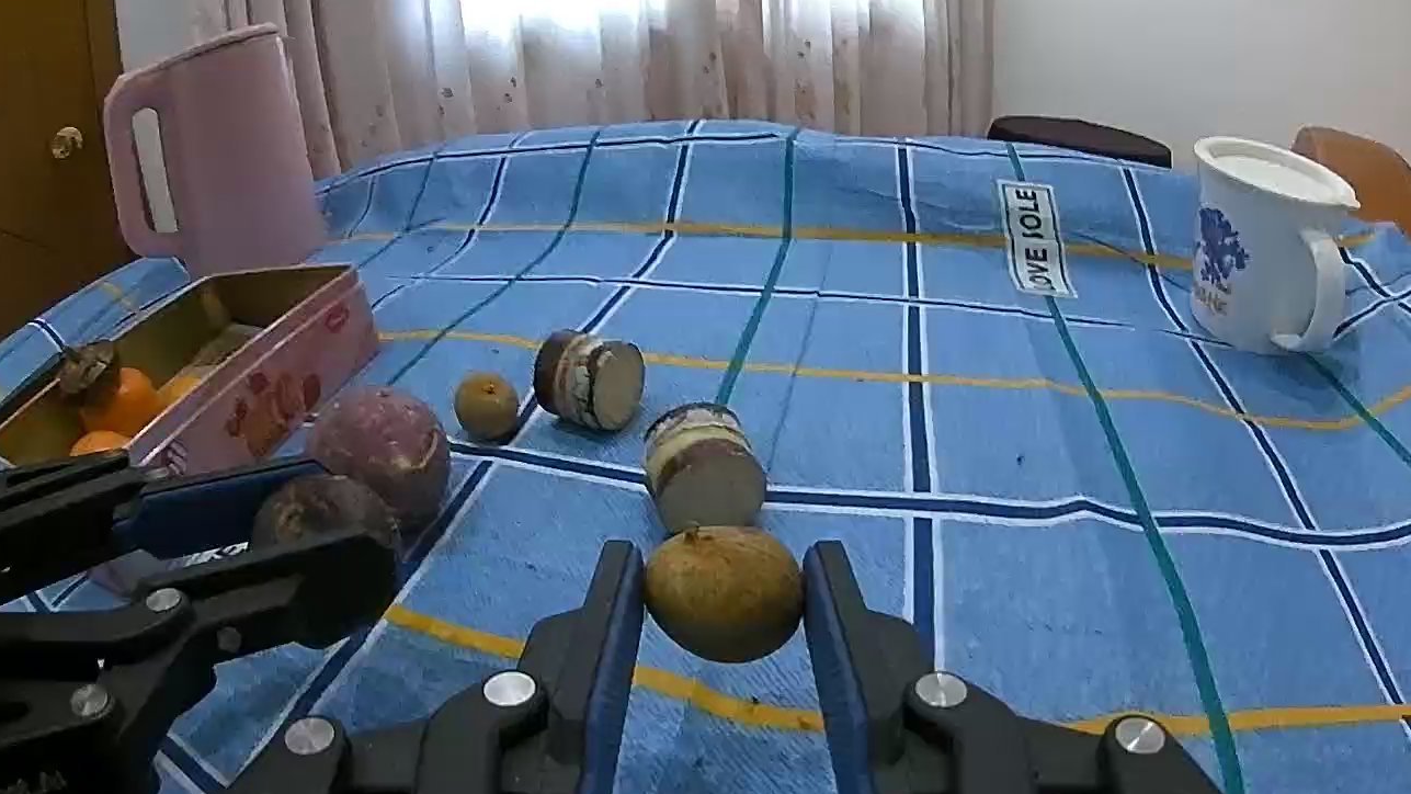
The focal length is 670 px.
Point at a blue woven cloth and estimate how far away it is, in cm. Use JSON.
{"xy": [1121, 530], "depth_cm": 17.8}
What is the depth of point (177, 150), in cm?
39.7
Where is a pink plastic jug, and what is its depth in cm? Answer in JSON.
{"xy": [225, 94], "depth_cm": 39.6}
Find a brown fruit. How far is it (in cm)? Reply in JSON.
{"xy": [724, 589], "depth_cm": 10.8}
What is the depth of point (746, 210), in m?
0.426
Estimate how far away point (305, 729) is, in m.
0.064
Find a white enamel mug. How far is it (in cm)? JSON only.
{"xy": [1266, 268], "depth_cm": 24.7}
